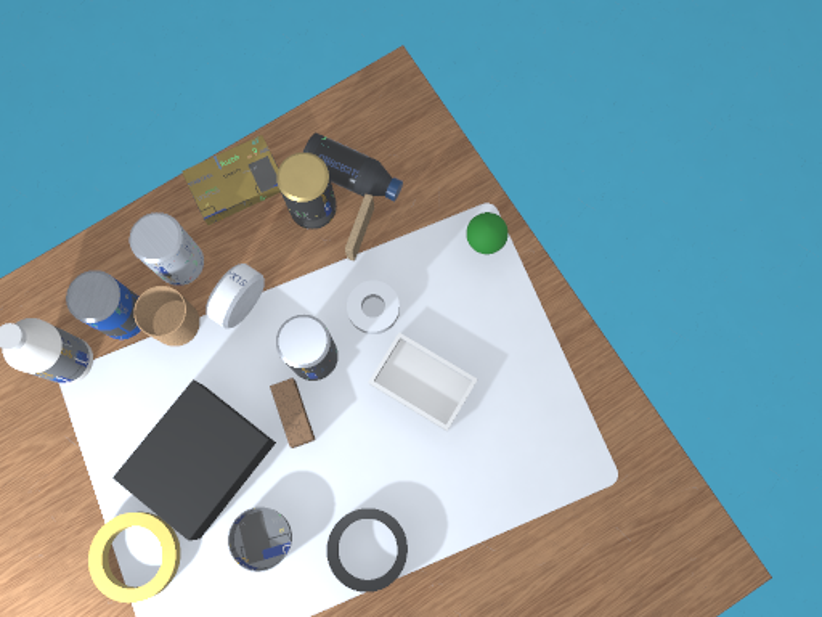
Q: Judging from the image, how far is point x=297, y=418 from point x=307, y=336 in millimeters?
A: 130
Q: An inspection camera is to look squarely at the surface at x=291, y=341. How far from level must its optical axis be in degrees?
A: 90
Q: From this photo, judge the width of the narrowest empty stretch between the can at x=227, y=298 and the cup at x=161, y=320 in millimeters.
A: 19
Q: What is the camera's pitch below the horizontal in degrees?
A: 78
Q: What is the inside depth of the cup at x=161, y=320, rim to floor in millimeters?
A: 74
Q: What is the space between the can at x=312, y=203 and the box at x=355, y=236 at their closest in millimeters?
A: 38
